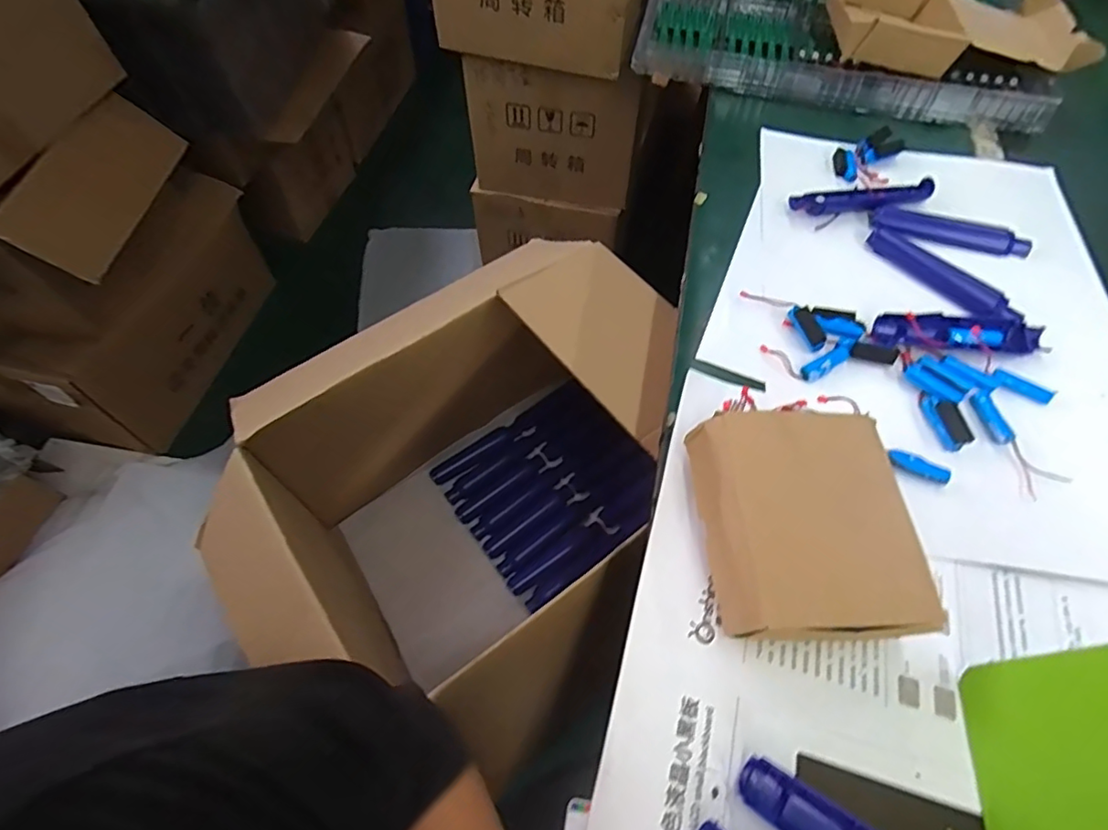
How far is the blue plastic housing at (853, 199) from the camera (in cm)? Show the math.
Edge pixels: (789, 208), (934, 189)
Actual span ≈ 17.4 cm
Span in the image = √((934 − 789)² + (208 − 189)²) = 146 px
Focal length ≈ 570 px
Depth = focal length × actual span / span in the image = 570 × 17.4 / 146 = 67.9 cm
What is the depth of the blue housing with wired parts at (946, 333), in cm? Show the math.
Edge pixels: (871, 326), (1040, 340)
Actual span ≈ 16.8 cm
Span in the image = √((1040 − 871)² + (340 − 326)²) = 170 px
Depth = focal length × actual span / span in the image = 570 × 16.8 / 170 = 56.3 cm
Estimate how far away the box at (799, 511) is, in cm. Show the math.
Edge pixels: (687, 435), (943, 628)
Actual span ≈ 25.0 cm
Span in the image = √((943 − 687)² + (628 − 435)²) = 321 px
Depth = focal length × actual span / span in the image = 570 × 25.0 / 321 = 44.4 cm
